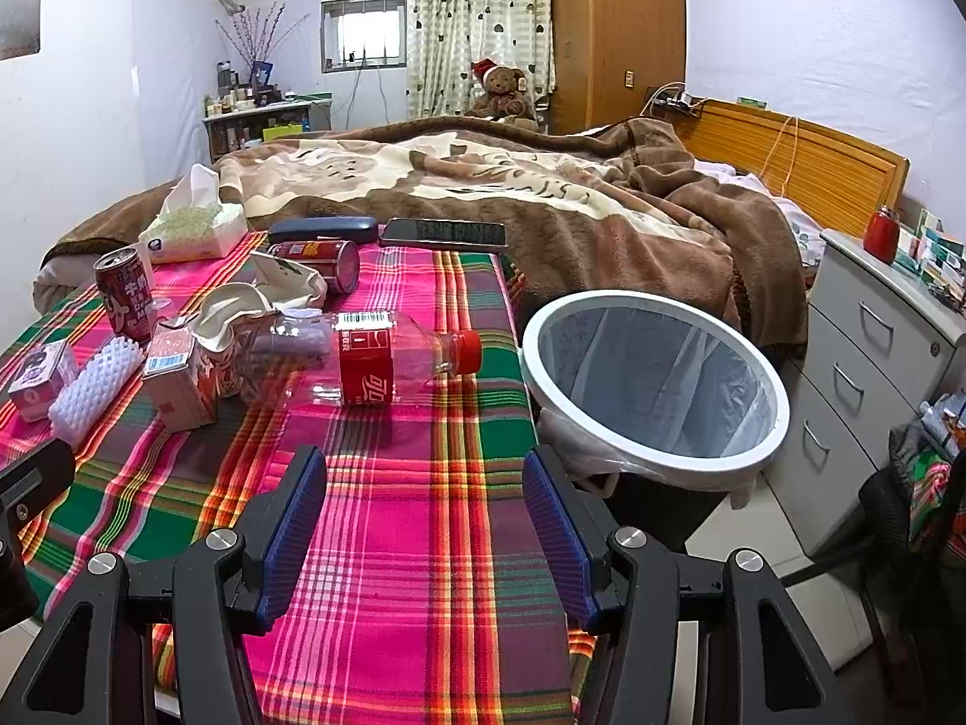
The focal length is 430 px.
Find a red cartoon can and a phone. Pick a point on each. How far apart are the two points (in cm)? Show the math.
Red cartoon can: at (119, 272), depth ≈ 31.1 cm
Phone: at (401, 232), depth ≈ 53.4 cm
Offset in the image plane ≈ 25.9 cm
Depth offset = 53.4 − 31.1 = 22.3 cm
Total distance = √(offset in the image plane² + depth offset²) = √(25.9² + 22.3²) = 34.2 cm
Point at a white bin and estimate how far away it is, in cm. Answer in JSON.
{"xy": [640, 382], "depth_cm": 41.7}
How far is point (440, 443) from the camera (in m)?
0.255
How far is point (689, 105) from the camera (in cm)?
138.2
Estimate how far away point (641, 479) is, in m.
0.240
